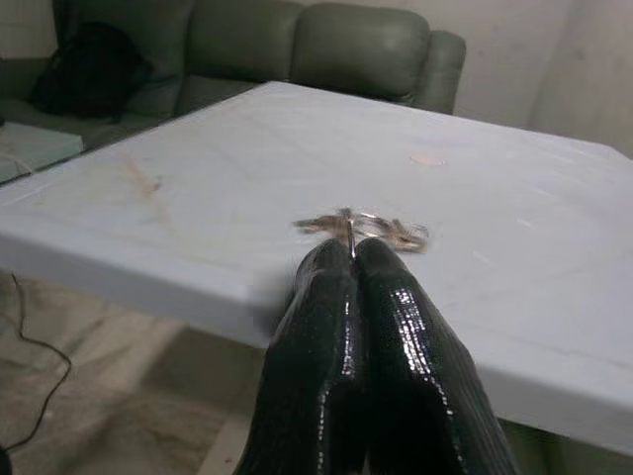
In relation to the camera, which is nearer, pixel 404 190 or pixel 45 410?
pixel 404 190

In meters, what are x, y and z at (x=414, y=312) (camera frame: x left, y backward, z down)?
(-0.017, -0.067, 0.013)

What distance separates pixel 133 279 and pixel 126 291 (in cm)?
1.2

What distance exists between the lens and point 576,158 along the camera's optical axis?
0.773m

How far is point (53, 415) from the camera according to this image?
35.86 inches

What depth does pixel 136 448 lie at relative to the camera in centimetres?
86.5

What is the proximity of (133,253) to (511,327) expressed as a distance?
268mm

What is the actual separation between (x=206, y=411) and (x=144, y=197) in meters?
0.759

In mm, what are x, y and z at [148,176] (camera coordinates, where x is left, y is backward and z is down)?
(170, -409, -57)

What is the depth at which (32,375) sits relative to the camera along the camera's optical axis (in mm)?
994

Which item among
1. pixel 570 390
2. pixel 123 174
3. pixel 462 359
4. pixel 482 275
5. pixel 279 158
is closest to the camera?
pixel 462 359

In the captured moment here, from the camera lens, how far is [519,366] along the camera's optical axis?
23.5cm

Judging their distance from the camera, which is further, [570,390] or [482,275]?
[482,275]

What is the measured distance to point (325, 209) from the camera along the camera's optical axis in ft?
1.273

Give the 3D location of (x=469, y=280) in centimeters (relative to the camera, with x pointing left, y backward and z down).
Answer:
(-11.7, -30.6, 3.7)

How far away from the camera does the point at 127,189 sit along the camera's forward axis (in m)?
0.379

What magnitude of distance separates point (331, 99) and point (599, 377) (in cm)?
75.9

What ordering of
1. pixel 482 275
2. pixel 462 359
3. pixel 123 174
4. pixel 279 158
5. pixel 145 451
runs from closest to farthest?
1. pixel 462 359
2. pixel 482 275
3. pixel 123 174
4. pixel 279 158
5. pixel 145 451

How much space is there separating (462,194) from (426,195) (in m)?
0.049

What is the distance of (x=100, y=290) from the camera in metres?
0.290

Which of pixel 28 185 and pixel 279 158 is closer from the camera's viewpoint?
pixel 28 185

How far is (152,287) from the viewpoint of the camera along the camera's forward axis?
276 mm

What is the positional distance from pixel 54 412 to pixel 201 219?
34.01 inches
